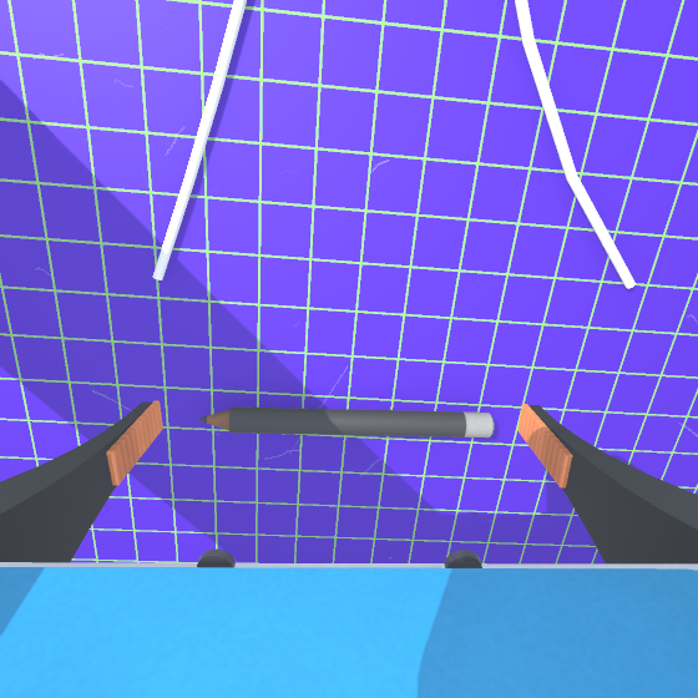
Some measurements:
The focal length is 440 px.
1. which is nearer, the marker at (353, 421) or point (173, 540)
marker at (353, 421)
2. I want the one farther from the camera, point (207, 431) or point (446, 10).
point (207, 431)
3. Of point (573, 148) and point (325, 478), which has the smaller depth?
point (573, 148)
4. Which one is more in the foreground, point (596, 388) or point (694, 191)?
point (694, 191)
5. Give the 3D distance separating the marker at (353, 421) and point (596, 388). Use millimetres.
111
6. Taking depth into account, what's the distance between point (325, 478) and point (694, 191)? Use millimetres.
194
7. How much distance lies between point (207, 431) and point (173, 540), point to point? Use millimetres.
67
